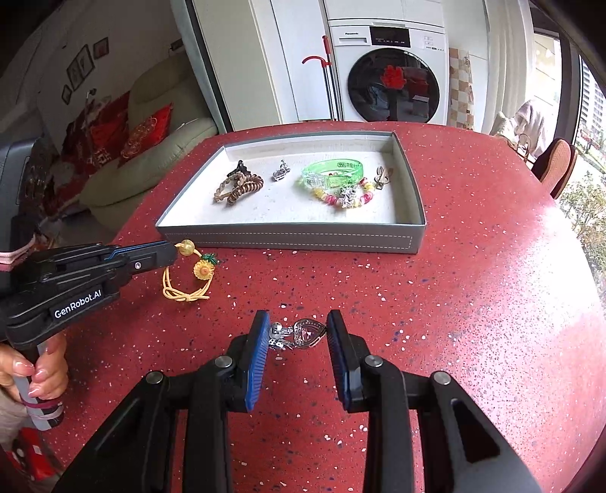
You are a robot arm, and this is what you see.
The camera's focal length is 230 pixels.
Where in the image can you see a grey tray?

(295, 241)

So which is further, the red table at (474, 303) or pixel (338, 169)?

Pixel (338, 169)

